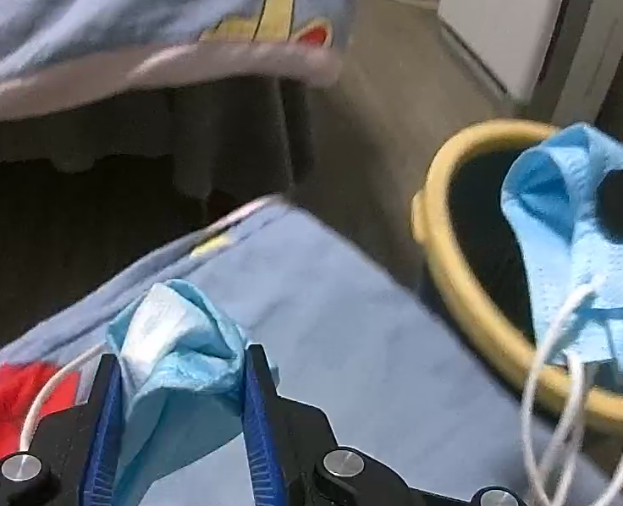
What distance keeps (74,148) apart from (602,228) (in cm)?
44.2

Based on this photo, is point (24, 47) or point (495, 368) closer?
point (495, 368)

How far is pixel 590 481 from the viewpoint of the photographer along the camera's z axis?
9.55 inches

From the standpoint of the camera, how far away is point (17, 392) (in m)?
0.22

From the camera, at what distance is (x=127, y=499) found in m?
0.12

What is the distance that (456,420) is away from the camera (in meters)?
0.26

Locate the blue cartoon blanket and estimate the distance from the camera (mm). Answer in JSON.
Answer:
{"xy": [338, 322], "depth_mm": 287}

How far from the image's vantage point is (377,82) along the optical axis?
3.098 feet

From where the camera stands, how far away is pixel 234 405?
117 mm

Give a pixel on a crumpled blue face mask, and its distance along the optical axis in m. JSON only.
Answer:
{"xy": [175, 348], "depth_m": 0.114}

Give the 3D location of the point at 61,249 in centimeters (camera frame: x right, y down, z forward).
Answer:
(-30.1, -0.4, 58.0)

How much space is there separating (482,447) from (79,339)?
219mm

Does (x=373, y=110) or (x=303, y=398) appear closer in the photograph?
(x=303, y=398)

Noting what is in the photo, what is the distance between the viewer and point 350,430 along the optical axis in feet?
0.82

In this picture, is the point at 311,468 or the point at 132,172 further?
the point at 132,172

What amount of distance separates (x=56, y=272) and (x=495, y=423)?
50.2 centimetres

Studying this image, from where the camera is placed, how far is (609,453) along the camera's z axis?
263 mm

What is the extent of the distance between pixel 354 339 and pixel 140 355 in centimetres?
18.3

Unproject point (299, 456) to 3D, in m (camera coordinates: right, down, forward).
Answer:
(-0.001, 0.036, 0.087)
